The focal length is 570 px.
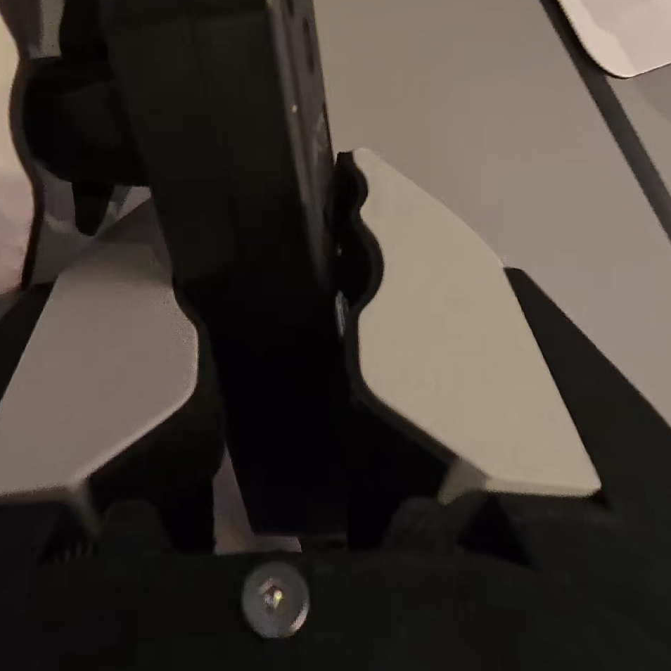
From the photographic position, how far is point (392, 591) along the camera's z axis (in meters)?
0.06

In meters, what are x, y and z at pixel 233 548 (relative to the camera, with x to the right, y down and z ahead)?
(-0.031, 0.057, 0.180)

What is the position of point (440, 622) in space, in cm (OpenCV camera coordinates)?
(0.8, 2.3, 5.7)

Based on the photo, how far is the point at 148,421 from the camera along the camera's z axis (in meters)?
0.07

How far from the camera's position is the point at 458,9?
0.860 feet

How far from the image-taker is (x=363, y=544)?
0.15 m

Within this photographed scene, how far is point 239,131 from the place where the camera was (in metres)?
0.07

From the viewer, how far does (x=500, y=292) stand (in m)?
0.09

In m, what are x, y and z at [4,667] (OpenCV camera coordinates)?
(-0.027, 0.026, 0.051)

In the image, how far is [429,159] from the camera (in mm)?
239

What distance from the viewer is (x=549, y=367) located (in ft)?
0.28

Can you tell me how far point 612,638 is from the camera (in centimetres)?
5.8
